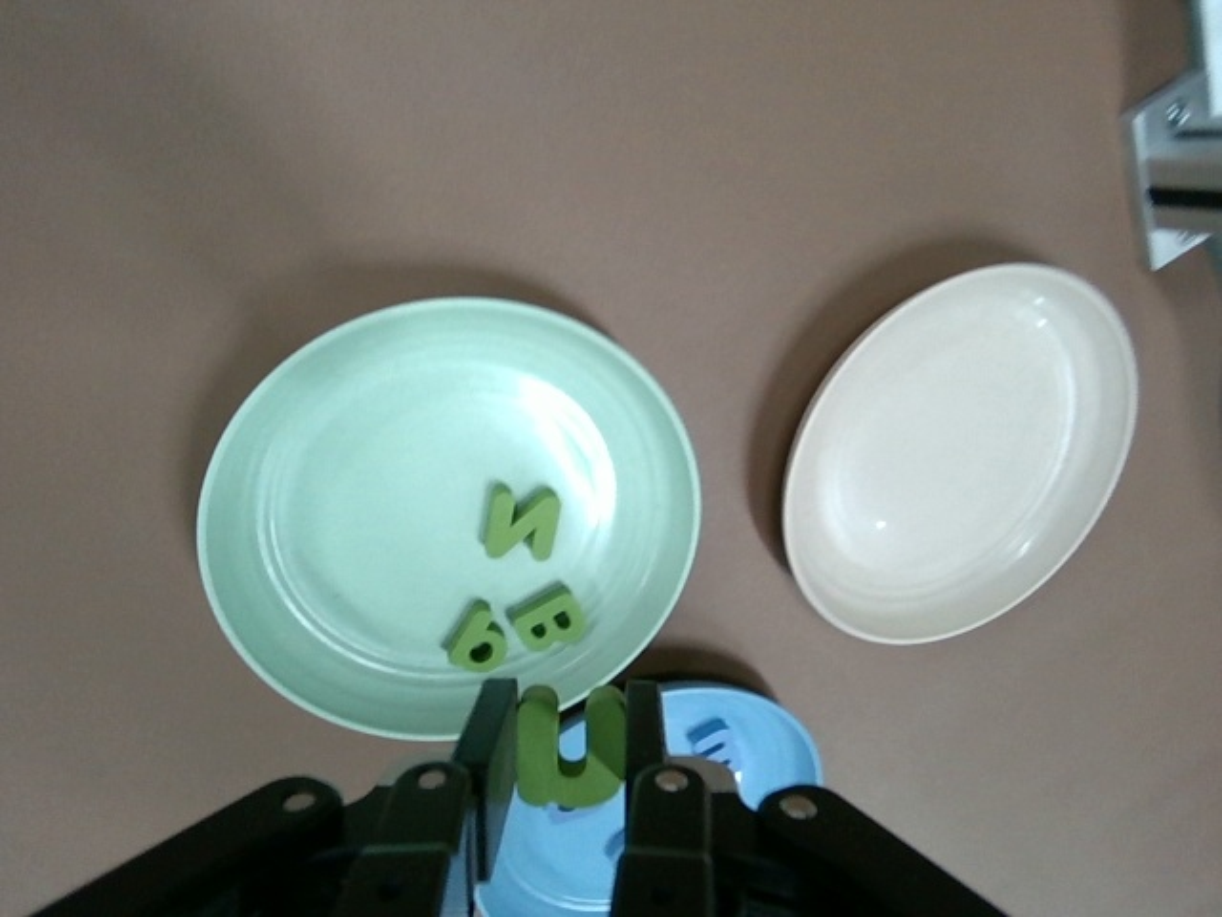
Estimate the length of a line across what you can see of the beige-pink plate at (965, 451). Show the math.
Physical span ≈ 20.1 cm
Edges: (809, 603), (1110, 302)
Apparent span = √((1110 - 809)² + (603 - 302)²) = 426 px
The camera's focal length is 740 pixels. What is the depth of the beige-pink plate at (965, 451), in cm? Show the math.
Distance = focal length × physical span / apparent span = 740 × 20.1 / 426 = 34.9 cm
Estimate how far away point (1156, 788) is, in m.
0.572
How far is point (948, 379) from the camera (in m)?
0.361
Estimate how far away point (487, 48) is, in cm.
25.7
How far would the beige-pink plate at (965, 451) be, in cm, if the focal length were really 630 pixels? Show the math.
Distance = focal length × physical span / apparent span = 630 × 20.1 / 426 = 29.7 cm
